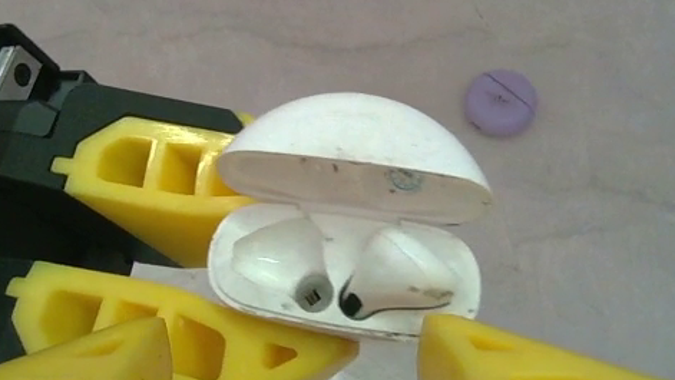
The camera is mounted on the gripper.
Operator: If the purple round disc were pushed sideways until it fit snugly against the earbud located at (280, 257), which way would it travel in the photo, right or left?
Robot: left
Operator: To drag the earbud located at (280, 257) away from the purple round disc, should I pull it leftward in the picture?
Robot: yes
Operator: If pixel size alone were used to judge real size, would that method overestimate or underestimate the earbud located at (280, 257) relative to the purple round disc?
Robot: overestimate
